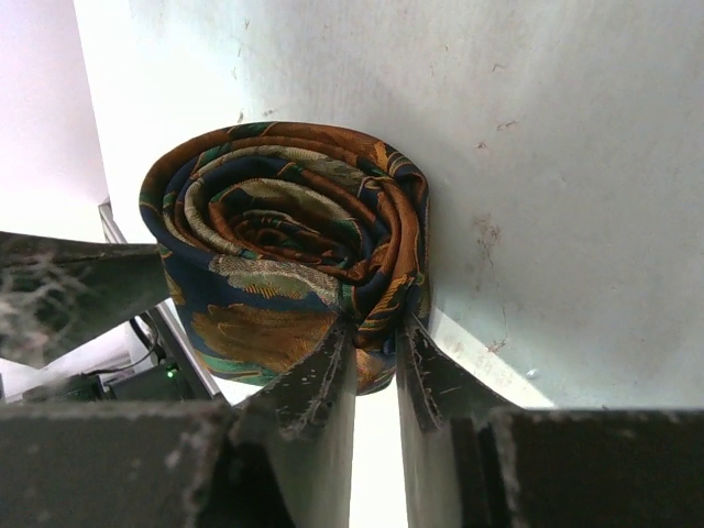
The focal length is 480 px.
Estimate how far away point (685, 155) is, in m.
0.088
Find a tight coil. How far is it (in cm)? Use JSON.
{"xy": [283, 243], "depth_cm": 15.0}
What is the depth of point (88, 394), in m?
0.409
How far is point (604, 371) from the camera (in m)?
0.113
